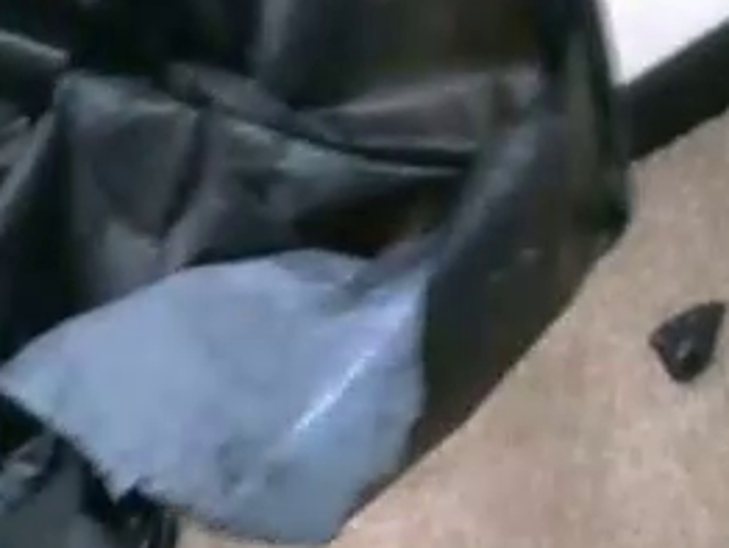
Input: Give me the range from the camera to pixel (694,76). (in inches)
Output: 24.9 inches.
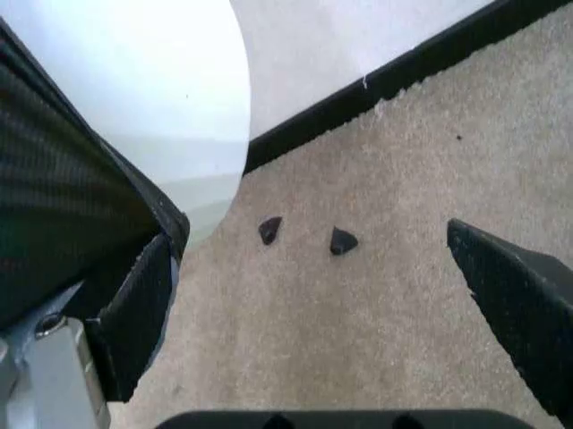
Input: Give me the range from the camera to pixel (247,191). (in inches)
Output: 23.6 inches.
